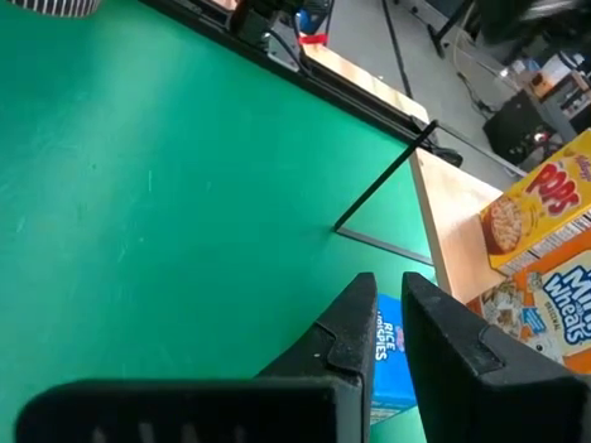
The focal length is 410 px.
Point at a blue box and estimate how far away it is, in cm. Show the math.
Position in the image: (390, 366)
Endpoints: (394, 297), (394, 414)
Size in the image = 414 − 297 = 117 px
Actual size ≈ 7.6 cm
Depth = focal length × actual size / size in the image = 410 × 7.6 / 117 = 26.6 cm
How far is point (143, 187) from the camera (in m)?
0.37
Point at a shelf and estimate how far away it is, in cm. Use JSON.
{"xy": [453, 253], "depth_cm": 33.1}
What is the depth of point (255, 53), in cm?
58.7
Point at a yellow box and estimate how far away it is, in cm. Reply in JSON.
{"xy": [562, 196], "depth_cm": 32.3}
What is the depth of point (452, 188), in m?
0.40
